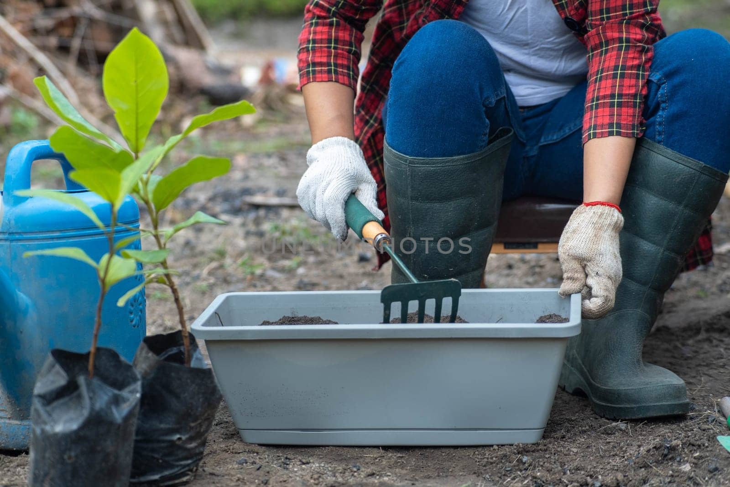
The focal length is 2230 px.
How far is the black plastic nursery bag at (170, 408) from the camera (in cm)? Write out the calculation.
Opposite edges: (179, 330), (174, 486)
Physical size ≈ 18.8 cm
Apparent size = √((179 - 174)² + (486 - 330)²) = 156 px
Depth = focal length × physical size / apparent size = 2230 × 18.8 / 156 = 268.7 cm
